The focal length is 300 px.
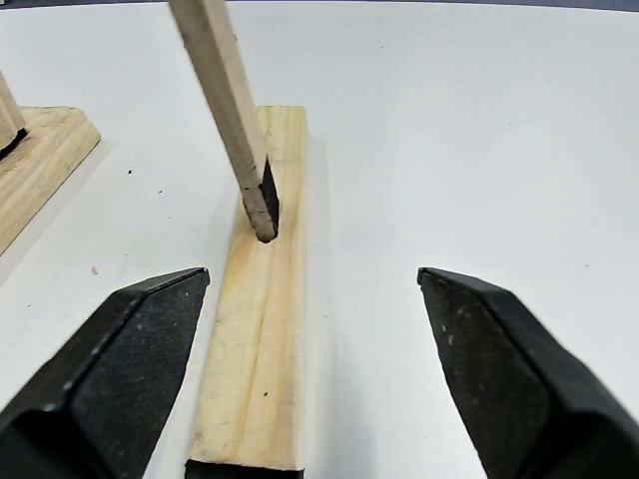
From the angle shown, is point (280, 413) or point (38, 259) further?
point (38, 259)

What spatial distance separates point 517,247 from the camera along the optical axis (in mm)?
163

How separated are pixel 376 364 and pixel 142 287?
0.315ft

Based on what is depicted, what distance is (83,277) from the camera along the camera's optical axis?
0.520 feet

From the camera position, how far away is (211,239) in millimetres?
171

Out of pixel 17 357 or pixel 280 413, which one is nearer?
pixel 280 413

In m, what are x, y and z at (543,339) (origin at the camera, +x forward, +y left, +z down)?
(0.057, -0.043, 0.015)

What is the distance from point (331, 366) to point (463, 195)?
0.434 feet

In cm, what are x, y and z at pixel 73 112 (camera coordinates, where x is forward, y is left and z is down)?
(20.5, 16.5, -10.0)

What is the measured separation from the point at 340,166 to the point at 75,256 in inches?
6.51

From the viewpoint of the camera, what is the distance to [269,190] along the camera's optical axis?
130mm

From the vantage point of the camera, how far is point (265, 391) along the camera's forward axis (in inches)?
4.18

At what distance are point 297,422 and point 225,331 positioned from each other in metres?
0.043

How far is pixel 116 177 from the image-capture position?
0.665 feet

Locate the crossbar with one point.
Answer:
(222, 90)

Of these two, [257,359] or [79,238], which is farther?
[79,238]

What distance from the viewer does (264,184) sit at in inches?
4.84

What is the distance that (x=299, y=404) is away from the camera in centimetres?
10.5
